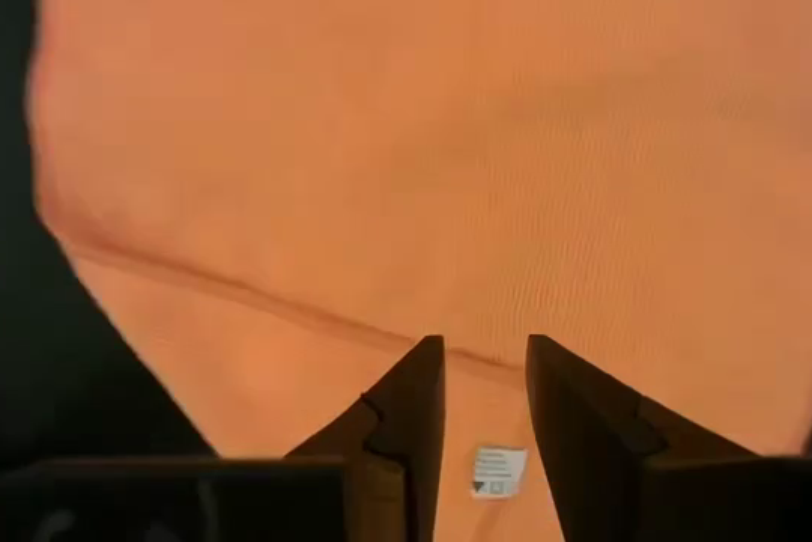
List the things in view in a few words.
Orange cloth, white tag, dark gripper fingers
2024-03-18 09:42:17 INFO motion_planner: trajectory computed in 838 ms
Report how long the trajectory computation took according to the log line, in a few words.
838 ms
Can I get the width of the small white label located at x=496, y=471? No need to be exact. Don't use digits.
twenty millimetres
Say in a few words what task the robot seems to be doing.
Handling or folding a cloth
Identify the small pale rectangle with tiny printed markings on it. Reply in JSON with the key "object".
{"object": "white tag"}
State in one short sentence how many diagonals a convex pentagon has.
A convex pentagon has five diagonals.
